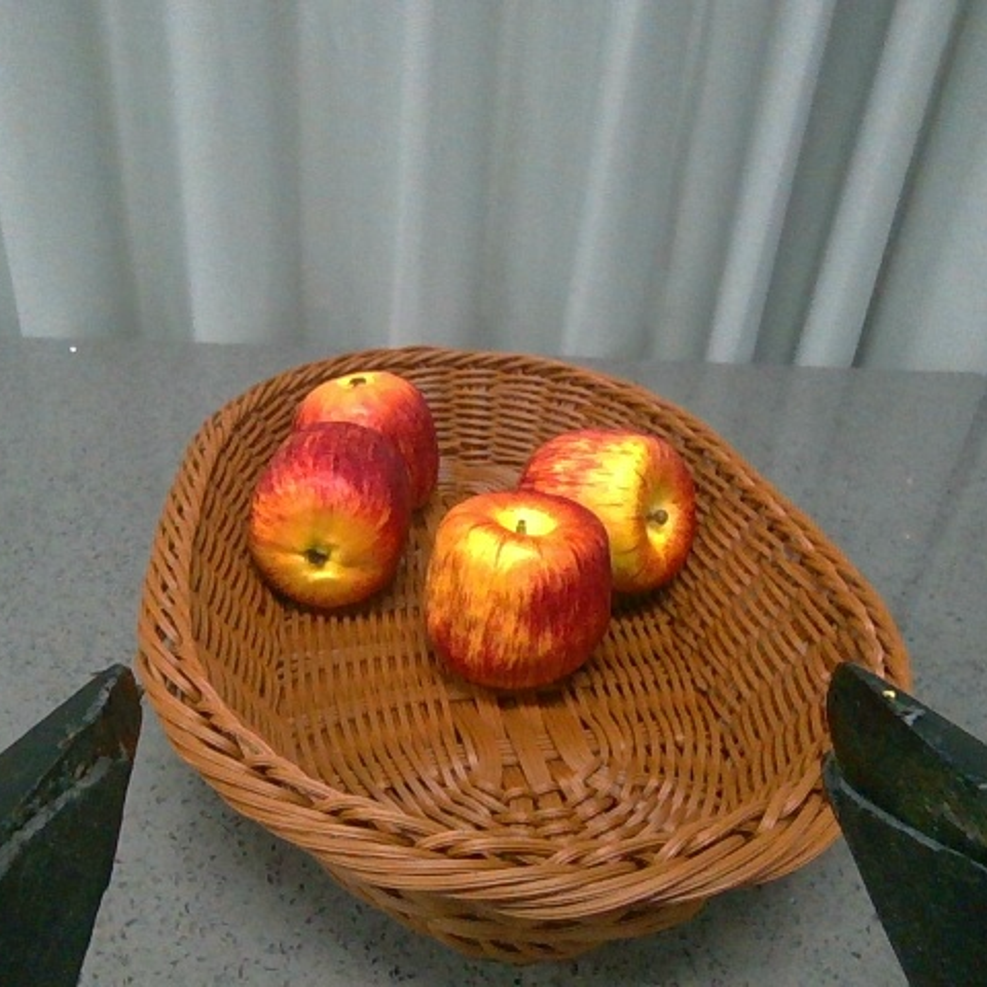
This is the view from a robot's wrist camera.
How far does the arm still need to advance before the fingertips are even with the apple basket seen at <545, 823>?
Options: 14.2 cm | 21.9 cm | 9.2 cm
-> 9.2 cm
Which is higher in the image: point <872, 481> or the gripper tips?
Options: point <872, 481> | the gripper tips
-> point <872, 481>
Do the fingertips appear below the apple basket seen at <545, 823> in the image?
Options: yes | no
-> no
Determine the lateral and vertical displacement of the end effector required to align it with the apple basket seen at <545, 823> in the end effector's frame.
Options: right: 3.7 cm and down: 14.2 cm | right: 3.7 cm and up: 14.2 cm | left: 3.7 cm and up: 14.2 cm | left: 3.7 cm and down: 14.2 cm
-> right: 3.7 cm and down: 14.2 cm
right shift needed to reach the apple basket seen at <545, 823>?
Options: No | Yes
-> Yes
